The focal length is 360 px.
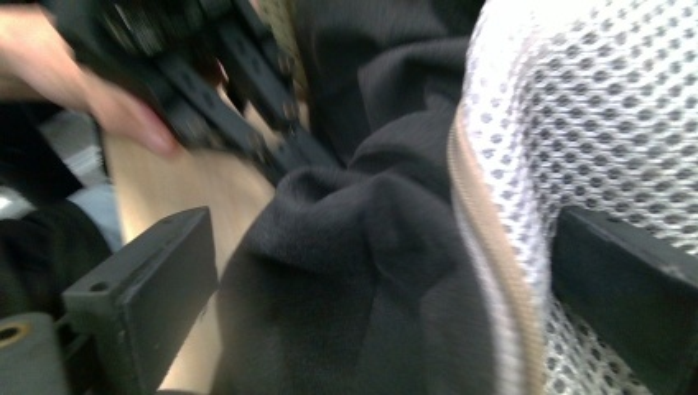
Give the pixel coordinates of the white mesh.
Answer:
[577, 148]

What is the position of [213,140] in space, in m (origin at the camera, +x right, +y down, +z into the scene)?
(-0.056, -0.023, 0.147)

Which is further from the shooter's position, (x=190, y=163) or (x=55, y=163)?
(x=55, y=163)

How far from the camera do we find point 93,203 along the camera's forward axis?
1.167 ft

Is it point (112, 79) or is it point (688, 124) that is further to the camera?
point (112, 79)

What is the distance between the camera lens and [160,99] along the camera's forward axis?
0.441ft

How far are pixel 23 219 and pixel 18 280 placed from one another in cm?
11.0

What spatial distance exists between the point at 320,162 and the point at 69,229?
0.281m

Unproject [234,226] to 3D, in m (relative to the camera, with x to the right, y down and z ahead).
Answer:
(-0.063, 0.016, 0.197)

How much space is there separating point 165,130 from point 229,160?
7.5cm

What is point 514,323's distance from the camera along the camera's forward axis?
79 millimetres

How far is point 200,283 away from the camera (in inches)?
3.44

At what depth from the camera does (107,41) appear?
0.410ft

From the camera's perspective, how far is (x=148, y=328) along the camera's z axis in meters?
0.067

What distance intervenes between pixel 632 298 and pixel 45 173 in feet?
1.839

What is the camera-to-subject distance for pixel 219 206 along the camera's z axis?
20.7cm

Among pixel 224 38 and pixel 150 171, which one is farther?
pixel 150 171

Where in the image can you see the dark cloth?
(362, 272)

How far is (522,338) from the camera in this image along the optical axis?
0.079m
